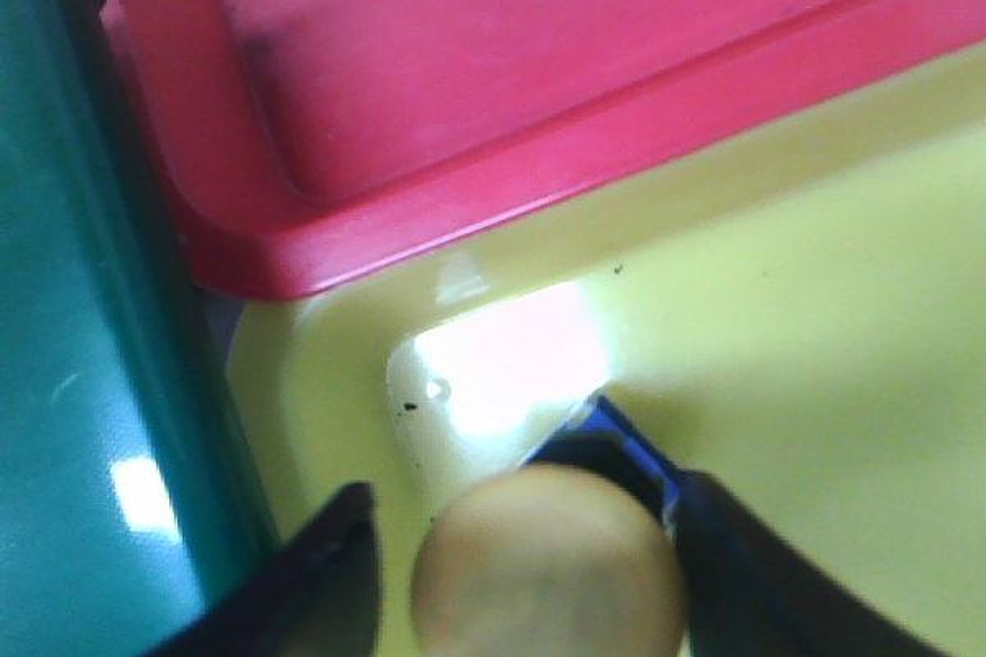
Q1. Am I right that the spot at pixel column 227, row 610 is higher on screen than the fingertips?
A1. no

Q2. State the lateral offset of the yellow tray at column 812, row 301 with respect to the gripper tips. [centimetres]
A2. right by 6.0 cm

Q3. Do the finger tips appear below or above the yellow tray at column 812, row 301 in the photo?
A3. below

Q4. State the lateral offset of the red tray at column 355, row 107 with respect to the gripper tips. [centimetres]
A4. left by 4.4 cm

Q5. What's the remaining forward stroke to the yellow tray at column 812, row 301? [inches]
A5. 2.8 in

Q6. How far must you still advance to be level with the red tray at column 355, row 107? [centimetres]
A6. 10.3 cm

